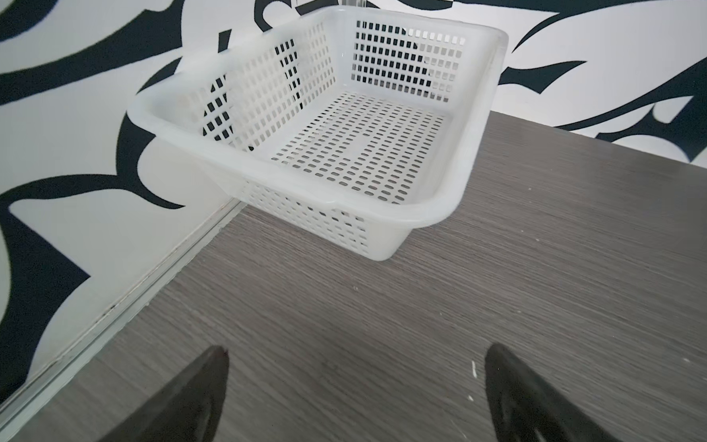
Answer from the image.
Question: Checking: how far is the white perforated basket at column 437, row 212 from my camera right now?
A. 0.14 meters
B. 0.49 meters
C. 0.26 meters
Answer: A. 0.14 meters

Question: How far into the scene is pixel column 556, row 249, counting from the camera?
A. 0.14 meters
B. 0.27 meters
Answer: B. 0.27 meters

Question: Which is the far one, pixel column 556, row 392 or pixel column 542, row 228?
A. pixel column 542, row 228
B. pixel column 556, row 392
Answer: A. pixel column 542, row 228

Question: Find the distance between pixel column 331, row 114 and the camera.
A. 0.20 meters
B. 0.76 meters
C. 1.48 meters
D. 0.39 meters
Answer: D. 0.39 meters

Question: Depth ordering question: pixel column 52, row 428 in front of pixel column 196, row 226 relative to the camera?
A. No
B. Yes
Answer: B. Yes

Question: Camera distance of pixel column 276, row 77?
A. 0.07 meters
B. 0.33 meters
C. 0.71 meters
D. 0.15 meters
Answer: B. 0.33 meters

